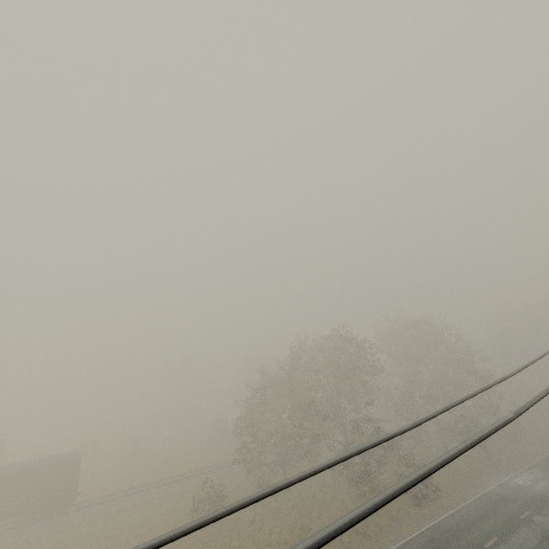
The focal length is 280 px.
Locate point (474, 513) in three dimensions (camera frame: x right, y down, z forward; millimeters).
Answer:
(15089, 18141, 20816)

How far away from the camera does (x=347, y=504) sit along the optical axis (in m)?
23.6

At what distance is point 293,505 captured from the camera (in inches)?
981

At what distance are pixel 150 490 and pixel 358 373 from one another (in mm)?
25467

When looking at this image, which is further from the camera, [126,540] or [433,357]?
[433,357]

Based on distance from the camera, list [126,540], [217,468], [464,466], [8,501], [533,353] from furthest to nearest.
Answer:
[533,353] → [217,468] → [464,466] → [8,501] → [126,540]

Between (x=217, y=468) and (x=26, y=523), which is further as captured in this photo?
(x=217, y=468)

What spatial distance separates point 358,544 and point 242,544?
8241 millimetres

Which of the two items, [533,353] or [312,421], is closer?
[312,421]

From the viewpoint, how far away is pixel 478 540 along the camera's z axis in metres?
17.8

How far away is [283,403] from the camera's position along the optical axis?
29.1 metres

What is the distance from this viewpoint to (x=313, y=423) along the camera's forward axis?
2506 cm

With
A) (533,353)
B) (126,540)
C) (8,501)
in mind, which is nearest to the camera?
(126,540)

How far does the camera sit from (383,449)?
25.3 m

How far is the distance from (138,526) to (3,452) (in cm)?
2254
